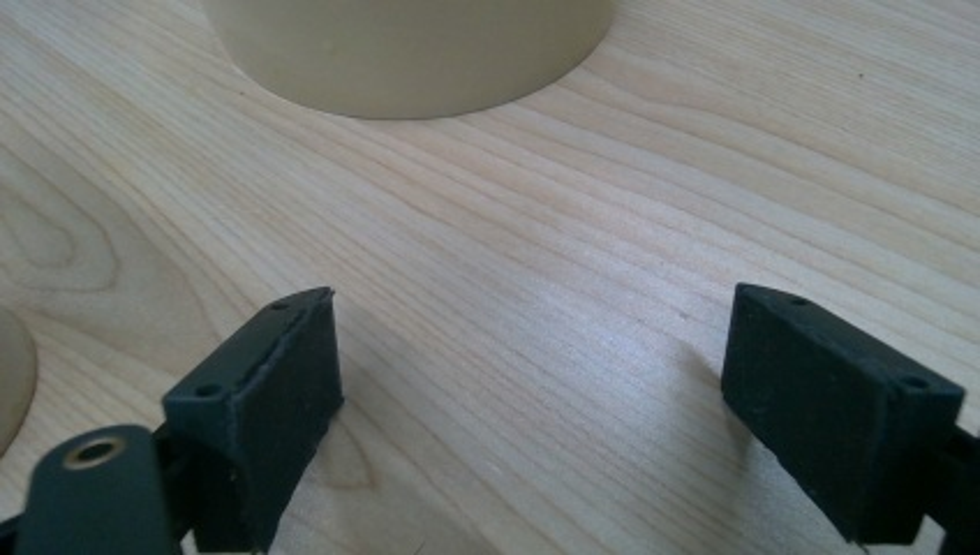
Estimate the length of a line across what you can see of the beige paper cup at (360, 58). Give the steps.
True size ≈ 9.9 cm
Opposite edges: (234, 58), (583, 58)
Apparent size = 583 - 234 = 349 px
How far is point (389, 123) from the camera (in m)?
0.136
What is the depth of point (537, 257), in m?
0.116
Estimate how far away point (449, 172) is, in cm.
12.8
